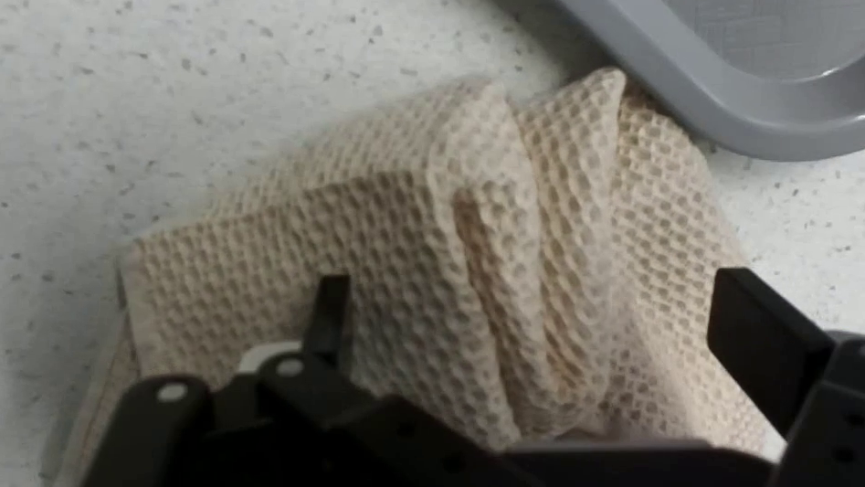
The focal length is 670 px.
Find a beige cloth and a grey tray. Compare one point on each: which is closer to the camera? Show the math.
Beige cloth: at (528, 237), depth: about 15.7 cm
Grey tray: at (787, 13), depth: about 19.1 cm
Compare the depths: 15.7 < 19.1
Answer: beige cloth
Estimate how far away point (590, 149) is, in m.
0.17
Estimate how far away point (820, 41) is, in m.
0.20
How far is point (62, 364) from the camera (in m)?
0.23
